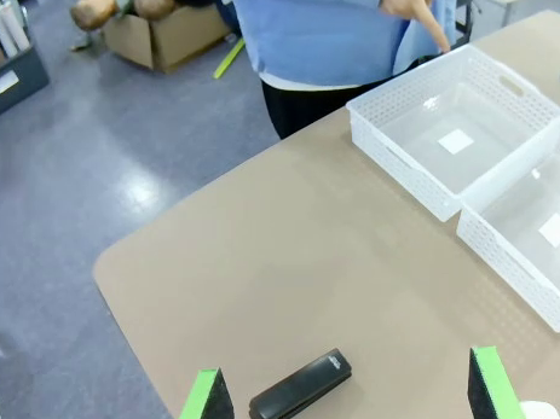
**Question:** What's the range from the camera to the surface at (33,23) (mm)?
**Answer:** 3079 mm

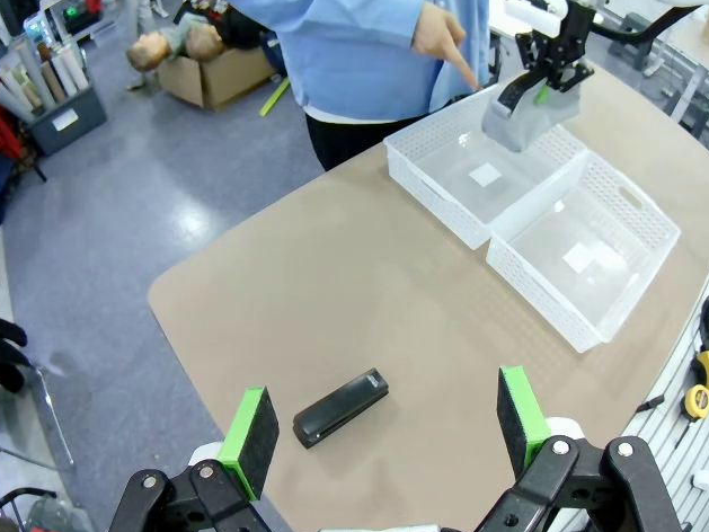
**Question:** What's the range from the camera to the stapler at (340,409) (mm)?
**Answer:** 430 mm

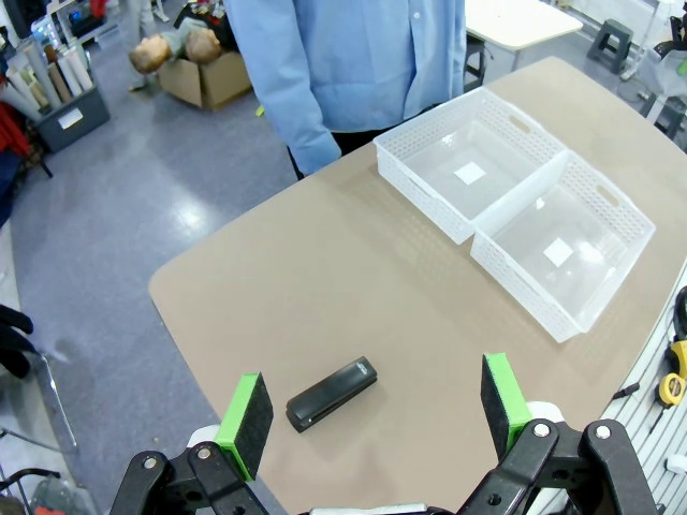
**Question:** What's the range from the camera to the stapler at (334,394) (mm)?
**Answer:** 434 mm

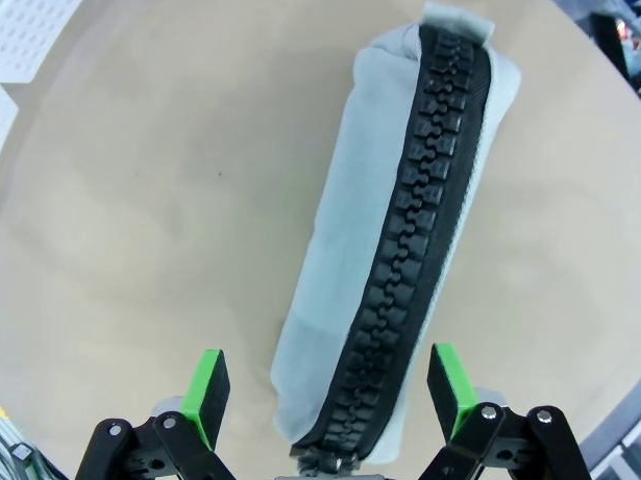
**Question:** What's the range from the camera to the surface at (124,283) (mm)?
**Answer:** 232 mm

